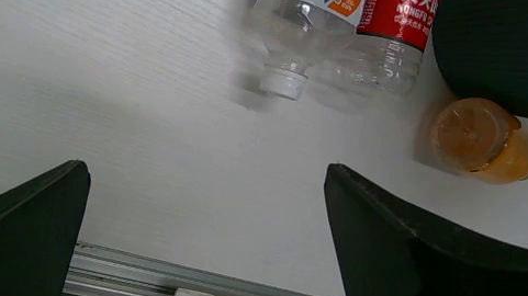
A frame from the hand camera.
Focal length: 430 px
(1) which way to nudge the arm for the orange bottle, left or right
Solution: right
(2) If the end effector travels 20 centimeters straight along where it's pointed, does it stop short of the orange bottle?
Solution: no
